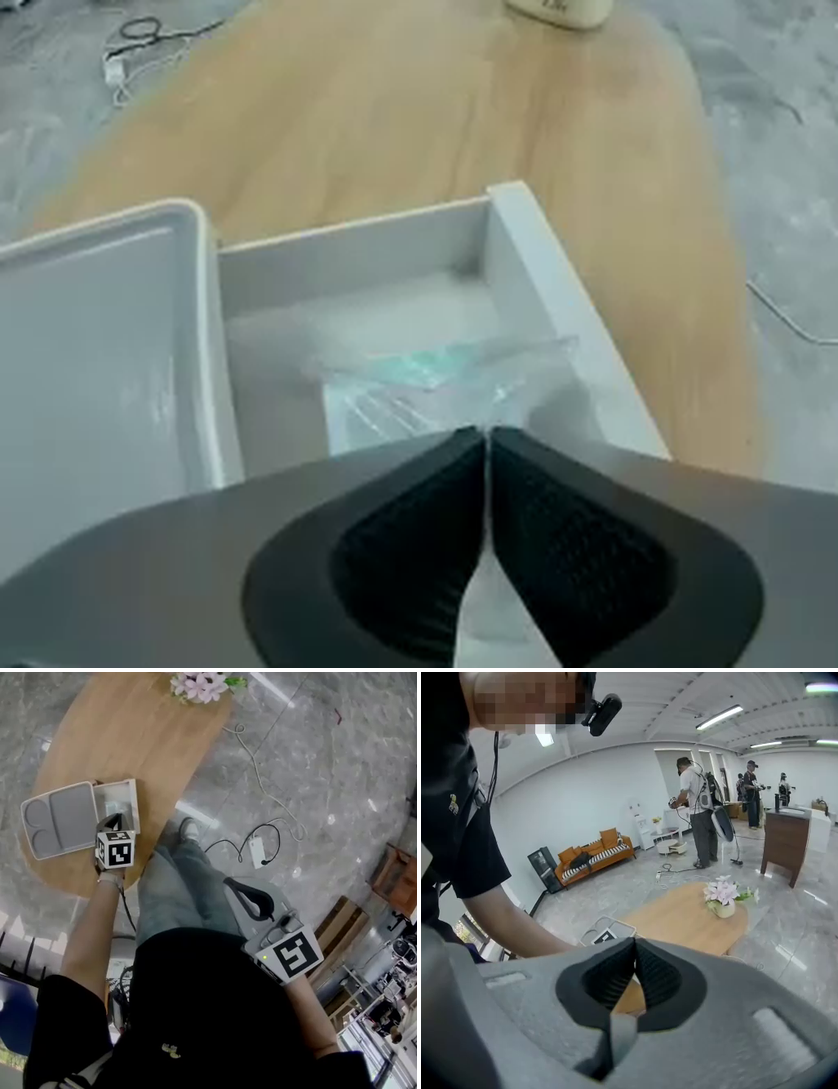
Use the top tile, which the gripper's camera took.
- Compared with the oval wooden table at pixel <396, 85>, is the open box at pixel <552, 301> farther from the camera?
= no
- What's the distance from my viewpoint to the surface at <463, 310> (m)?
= 0.22
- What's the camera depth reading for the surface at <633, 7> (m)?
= 0.40
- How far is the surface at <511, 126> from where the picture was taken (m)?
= 0.29
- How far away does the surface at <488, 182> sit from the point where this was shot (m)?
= 0.27
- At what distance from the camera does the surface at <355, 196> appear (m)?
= 0.27
